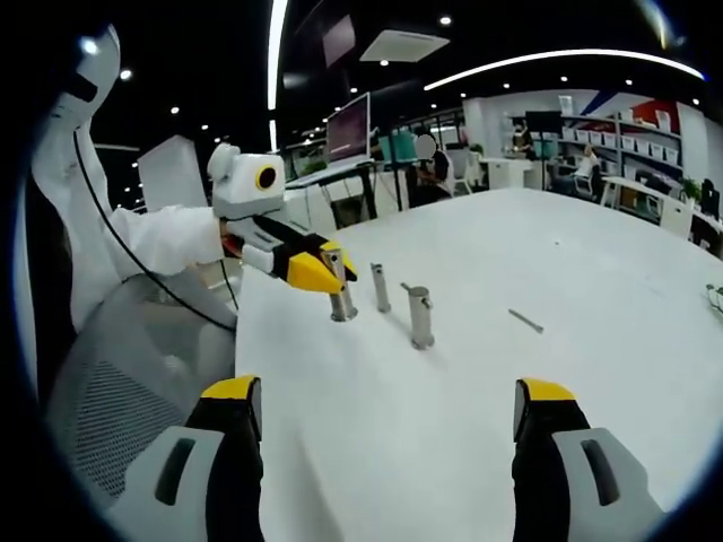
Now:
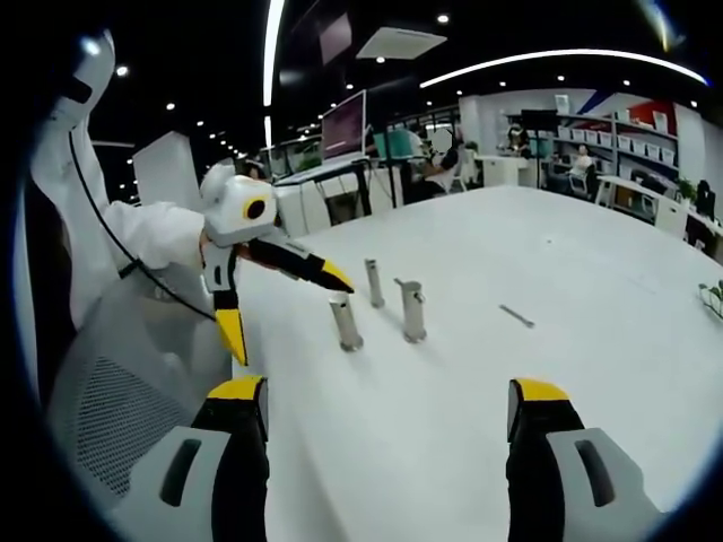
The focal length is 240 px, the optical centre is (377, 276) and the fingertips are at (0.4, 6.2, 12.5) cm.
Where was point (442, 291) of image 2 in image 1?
[449, 296]
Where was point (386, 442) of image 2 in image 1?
[391, 448]
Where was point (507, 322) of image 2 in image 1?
[515, 326]
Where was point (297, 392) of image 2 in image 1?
[300, 396]
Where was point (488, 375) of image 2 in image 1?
[496, 381]
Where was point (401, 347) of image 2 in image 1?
[408, 353]
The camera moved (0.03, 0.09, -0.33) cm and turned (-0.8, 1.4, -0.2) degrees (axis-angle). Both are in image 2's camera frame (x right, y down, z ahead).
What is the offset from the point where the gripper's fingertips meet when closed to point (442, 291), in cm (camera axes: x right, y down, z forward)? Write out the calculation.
Match in image 1: (449, 296)
Lens distortion: small
Without the rotation = (449, 296) rotated by (0.8, -1.4, 0.2) degrees = (443, 293)
Parallax in y = 293 - 291 = 2 px, too small to triangulate
Estimated depth: about 32.2 cm
Right of the camera: about 9.0 cm
Down from the camera: about 2.1 cm
Offset = (right, down, depth) - fingertips = (9.0, 2.1, 32.2) - (0.4, 6.2, 12.5) = (8.6, -4.1, 19.7) cm
Between the fingers? no
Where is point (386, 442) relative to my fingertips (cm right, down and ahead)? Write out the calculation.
Match in image 1: (391, 448)
Lens distortion: too large to triangulate
Estimated depth: about 15.5 cm
Right of the camera: about 0.8 cm
Down from the camera: about 13.0 cm
Offset = (right, down, depth) - fingertips = (0.8, 13.0, 15.5) - (0.4, 6.2, 12.5) = (0.4, 6.8, 3.0) cm
Between the fingers? no
